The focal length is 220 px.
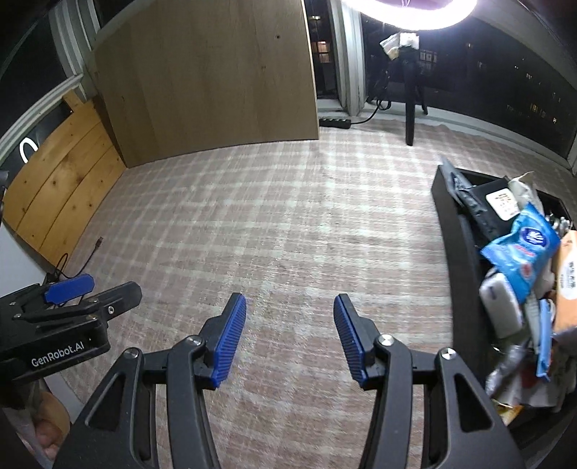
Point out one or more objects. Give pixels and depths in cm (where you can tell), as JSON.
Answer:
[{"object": "heaped black bin", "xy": [455, 259], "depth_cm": 17.9}, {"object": "blue wipes pack", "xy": [523, 248]}, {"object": "black container", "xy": [455, 231], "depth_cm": 18.3}]

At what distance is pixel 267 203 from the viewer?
298mm

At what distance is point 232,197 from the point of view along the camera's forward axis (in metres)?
0.319

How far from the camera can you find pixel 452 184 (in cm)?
18.8

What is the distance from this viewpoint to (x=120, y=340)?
213mm

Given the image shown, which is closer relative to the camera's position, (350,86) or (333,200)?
(333,200)

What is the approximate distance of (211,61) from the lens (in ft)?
0.941

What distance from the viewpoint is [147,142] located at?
1.434 ft

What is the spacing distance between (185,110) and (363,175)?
371mm

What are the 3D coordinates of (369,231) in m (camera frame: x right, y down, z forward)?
(0.094, -0.012, 0.244)

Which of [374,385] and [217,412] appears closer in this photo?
[374,385]

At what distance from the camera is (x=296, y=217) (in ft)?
0.899

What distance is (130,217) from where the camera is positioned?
1.166 ft

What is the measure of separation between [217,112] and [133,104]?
0.243 metres

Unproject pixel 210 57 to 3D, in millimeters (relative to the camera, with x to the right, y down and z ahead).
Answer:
(-140, -332, 280)

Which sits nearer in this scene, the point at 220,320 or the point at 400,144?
the point at 220,320

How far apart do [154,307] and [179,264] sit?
2.57 inches

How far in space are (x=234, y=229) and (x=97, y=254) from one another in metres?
0.316
